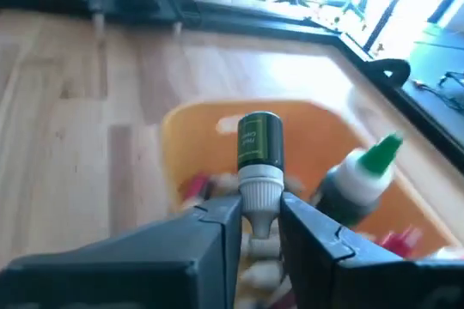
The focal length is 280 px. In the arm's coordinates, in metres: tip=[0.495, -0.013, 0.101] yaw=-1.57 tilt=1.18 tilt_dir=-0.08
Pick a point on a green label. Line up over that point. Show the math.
Green label: at (260, 146)
Spot straight below the gripper: (264, 201)
Offset right in the image ≈ -0.005 m
Offset up in the image ≈ 0.016 m
Image right, in the arm's axes = (cos(yaw), sin(yaw)) = (cos(-1.57), sin(-1.57)) = (0.001, -1.000)
Image up, in the arm's axes = (-sin(yaw), cos(yaw)) = (1.000, 0.001)
Move = offset right × image right + offset up × image up = -0.005 × (0.001, -1.000) + 0.016 × (1.000, 0.001) = (0.016, 0.005) m
New position = tip + move = (0.495, -0.013) + (0.016, 0.005) = (0.511, -0.008) m
Distance to move = √(0.016² + 0.005²) = 0.017 m
Already lined up (within 0.02 m)? 0.017 < 0.02, so yes
